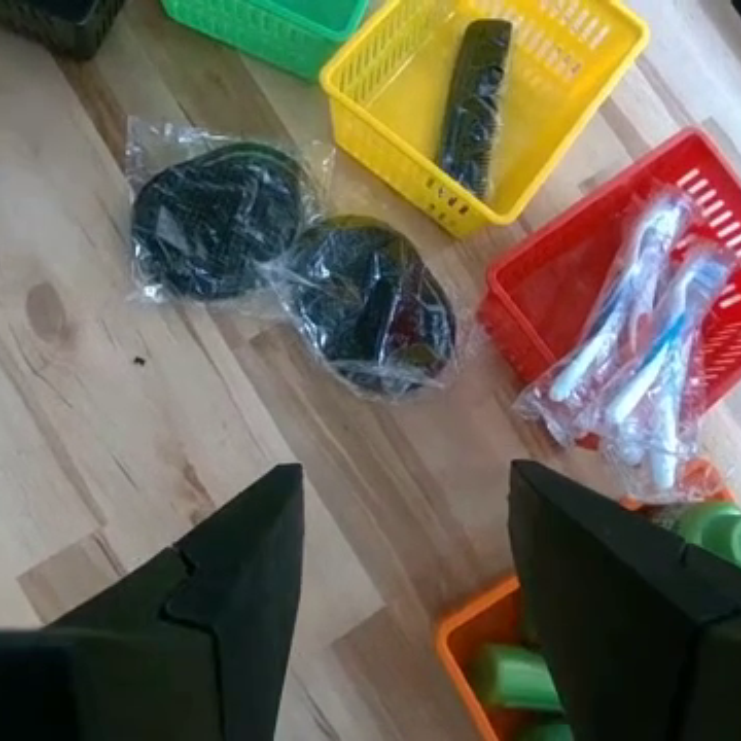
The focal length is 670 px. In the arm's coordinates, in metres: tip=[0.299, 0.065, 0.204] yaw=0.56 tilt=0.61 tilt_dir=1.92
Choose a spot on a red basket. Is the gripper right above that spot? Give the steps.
Red basket: pixel (548, 278)
Going straight down, the gripper lands at: (308, 515)
Offset right in the image ≈ 0.129 m
Offset up in the image ≈ 0.128 m
Image right, in the arm's axes = (cos(yaw), sin(yaw)) = (cos(0.56), sin(0.56)) = (0.847, 0.531)
Image up, in the arm's axes = (-sin(yaw), cos(yaw)) = (-0.531, 0.847)
Move = offset right × image right + offset up × image up = 0.129 × (0.847, 0.531) + 0.128 × (-0.531, 0.847) = (0.041, 0.177) m
New position = tip + move = (0.299, 0.065) + (0.041, 0.177) = (0.340, 0.242) m
Length of the move = √(0.041² + 0.177²) = 0.182 m
Lined up (within 0.02 m)? 0.182 ≥ 0.02, so no
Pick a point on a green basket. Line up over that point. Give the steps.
Green basket: pixel (291, 31)
Going straight down, the gripper lands at: (308, 515)
Offset right in the image ≈ -0.017 m
Offset up in the image ≈ 0.228 m
Image right, in the arm's axes = (cos(yaw), sin(yaw)) = (cos(0.56), sin(0.56)) = (0.847, 0.531)
Image up, in the arm's axes = (-sin(yaw), cos(yaw)) = (-0.531, 0.847)
Move = offset right × image right + offset up × image up = -0.017 × (0.847, 0.531) + 0.228 × (-0.531, 0.847) = (-0.135, 0.184) m
New position = tip + move = (0.299, 0.065) + (-0.135, 0.184) = (0.164, 0.249) m
Length of the move = √((-0.135)² + 0.184²) = 0.228 m
Lined up before the move (within 0.02 m)? 0.228 ≥ 0.02, so no
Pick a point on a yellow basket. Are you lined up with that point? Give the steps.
Yellow basket: pixel (579, 38)
Going straight down, the gripper lands at: (308, 515)
Offset right in the image ≈ 0.144 m
Offset up in the image ≈ 0.262 m
Image right, in the arm's axes = (cos(yaw), sin(yaw)) = (cos(0.56), sin(0.56)) = (0.847, 0.531)
Image up, in the arm's axes = (-sin(yaw), cos(yaw)) = (-0.531, 0.847)
Move = offset right × image right + offset up × image up = 0.144 × (0.847, 0.531) + 0.262 × (-0.531, 0.847) = (-0.017, 0.298) m
New position = tip + move = (0.299, 0.065) + (-0.017, 0.298) = (0.282, 0.363) m
Length of the move = √((-0.017)² + 0.298²) = 0.298 m
Lined up (within 0.02 m)? 0.298 ≥ 0.02, so no
